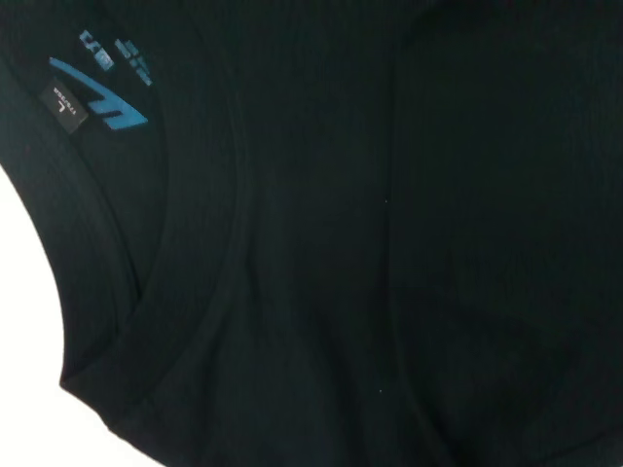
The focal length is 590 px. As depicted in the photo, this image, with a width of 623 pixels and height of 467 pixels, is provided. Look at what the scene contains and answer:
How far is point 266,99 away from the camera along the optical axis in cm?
20.7

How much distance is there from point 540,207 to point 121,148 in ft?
0.48

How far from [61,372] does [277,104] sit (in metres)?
0.12

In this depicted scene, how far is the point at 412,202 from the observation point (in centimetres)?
20.4

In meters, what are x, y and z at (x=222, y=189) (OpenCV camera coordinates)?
(-0.034, -0.016, 0.209)

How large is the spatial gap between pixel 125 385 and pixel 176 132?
0.09 meters

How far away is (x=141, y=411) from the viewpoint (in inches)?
8.16

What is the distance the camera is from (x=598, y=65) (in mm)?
198

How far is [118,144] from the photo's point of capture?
21.1 centimetres

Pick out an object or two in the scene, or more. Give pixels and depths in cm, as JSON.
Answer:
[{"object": "blue label", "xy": [99, 89], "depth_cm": 21.1}]

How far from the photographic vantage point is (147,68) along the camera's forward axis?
0.693 ft

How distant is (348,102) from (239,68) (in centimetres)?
4.0

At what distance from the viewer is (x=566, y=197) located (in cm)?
19.9

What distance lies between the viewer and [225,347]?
20.8cm

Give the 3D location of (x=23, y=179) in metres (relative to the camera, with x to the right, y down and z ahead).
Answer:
(-0.105, -0.020, 0.212)
